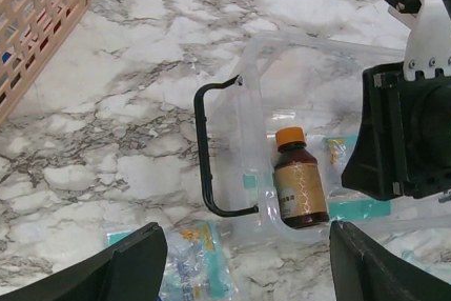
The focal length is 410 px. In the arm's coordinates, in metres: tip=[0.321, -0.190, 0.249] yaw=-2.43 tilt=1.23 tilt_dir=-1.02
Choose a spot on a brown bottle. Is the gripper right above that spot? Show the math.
Brown bottle: at (296, 171)
Going straight down, the gripper lands at: (149, 280)
Gap right in the picture ~ 0.122 m
Gap up in the picture ~ 0.101 m
Picture right, in the arm's axes = (cos(yaw), sin(yaw)) = (cos(-2.43), sin(-2.43)) = (-0.757, -0.653)
Picture up, in the arm's axes = (-sin(yaw), cos(yaw)) = (0.653, -0.757)
Move = gap right * picture right + gap up * picture up = 0.122 * (-0.757, -0.653) + 0.101 * (0.653, -0.757) = (-0.026, -0.156) m
Target = tip + move = (0.321, -0.190) + (-0.026, -0.156) = (0.295, -0.346) m
Distance to move = sqrt((-0.026)**2 + (-0.156)**2) = 0.158 m
Lined up (within 0.02 m)? 0.158 >= 0.02, so no
